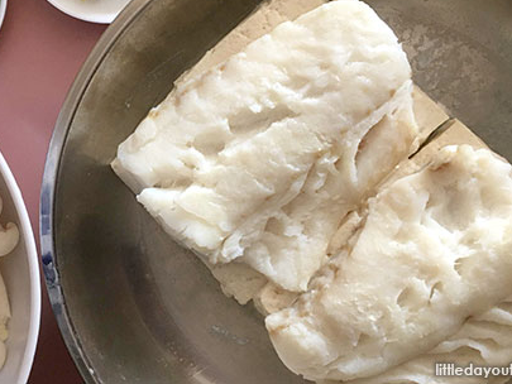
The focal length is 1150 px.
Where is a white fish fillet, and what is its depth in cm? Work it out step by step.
Position in the image: (269, 139)
Endpoints: (171, 233), (388, 30)
Size in the image = √((388 − 171)² + (233 − 30)²) = 297 px
Physical size ≈ 12.0 cm
Depth = focal length × physical size / size in the image = 1150 × 12.0 / 297 = 46.5 cm
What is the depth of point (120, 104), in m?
0.516
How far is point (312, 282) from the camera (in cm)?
47.2
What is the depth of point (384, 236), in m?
0.459
